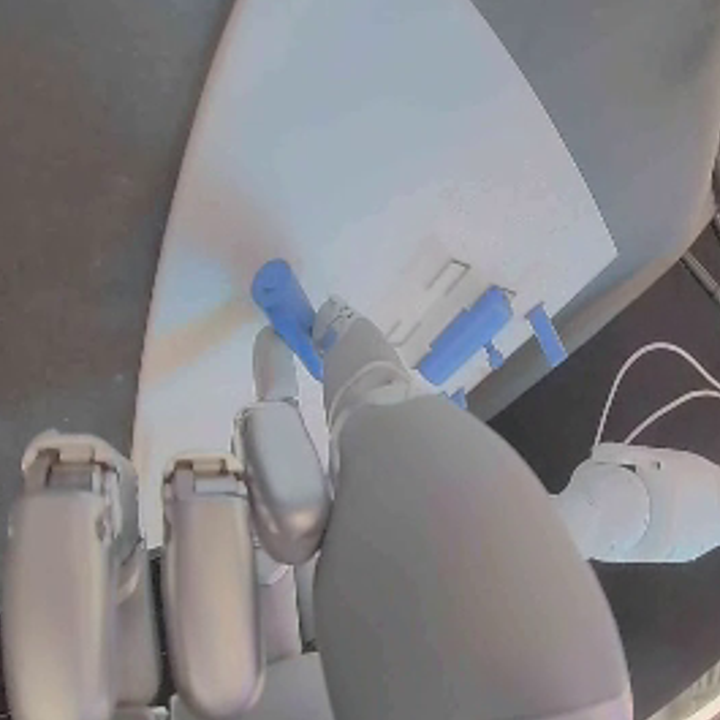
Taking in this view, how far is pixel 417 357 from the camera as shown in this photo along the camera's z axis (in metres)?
0.218

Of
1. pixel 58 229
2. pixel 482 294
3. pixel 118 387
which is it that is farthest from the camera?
pixel 482 294

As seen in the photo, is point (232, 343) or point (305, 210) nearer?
point (305, 210)

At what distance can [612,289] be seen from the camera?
1.466 ft

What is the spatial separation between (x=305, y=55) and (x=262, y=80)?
1.2 centimetres

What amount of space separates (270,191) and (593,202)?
220 millimetres

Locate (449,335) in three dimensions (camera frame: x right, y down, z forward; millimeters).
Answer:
(50, -12, 205)

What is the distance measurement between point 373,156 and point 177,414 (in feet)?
0.422

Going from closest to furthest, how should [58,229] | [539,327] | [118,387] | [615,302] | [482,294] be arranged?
[58,229], [118,387], [482,294], [539,327], [615,302]

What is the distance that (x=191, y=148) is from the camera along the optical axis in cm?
8.6

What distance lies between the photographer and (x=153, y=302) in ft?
0.376

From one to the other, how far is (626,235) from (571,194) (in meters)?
0.168

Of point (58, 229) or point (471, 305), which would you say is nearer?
point (58, 229)

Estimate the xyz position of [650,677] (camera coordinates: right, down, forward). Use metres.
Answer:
(0.908, 0.737, 0.730)

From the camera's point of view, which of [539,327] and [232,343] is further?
[539,327]

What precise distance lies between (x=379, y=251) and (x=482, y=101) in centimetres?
6.4

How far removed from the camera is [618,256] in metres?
0.337

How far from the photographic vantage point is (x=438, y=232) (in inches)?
6.50

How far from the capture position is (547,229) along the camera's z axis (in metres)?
0.213

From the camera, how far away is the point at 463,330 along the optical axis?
0.200m

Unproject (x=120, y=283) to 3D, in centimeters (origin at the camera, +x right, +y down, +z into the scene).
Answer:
(-7.6, -2.2, 10.4)

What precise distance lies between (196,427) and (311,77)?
151mm

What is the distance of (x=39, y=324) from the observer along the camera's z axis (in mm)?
92
